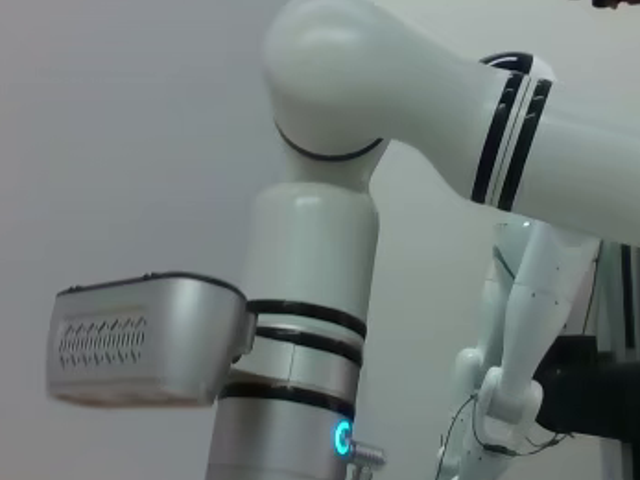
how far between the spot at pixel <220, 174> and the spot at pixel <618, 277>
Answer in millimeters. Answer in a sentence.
The distance from the spot at pixel <220, 174> to the spot at pixel <618, 277> is 1383 millimeters.

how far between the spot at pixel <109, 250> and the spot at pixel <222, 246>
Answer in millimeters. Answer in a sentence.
The distance from the spot at pixel <109, 250> to the spot at pixel <222, 246> is 82 millimeters.

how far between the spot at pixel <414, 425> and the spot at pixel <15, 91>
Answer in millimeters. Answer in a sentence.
The distance from the spot at pixel <414, 425> to the spot at pixel <15, 91> is 1890 millimeters.

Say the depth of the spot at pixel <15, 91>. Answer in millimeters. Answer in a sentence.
In this image, the depth of the spot at pixel <15, 91> is roughly 812 millimeters.

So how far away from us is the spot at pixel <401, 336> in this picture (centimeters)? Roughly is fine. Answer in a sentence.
Measured from the camera, the spot at pixel <401, 336> is 257 centimeters away.

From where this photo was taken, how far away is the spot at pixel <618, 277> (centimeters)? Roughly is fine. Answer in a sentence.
Measured from the camera, the spot at pixel <618, 277> is 205 centimeters away.

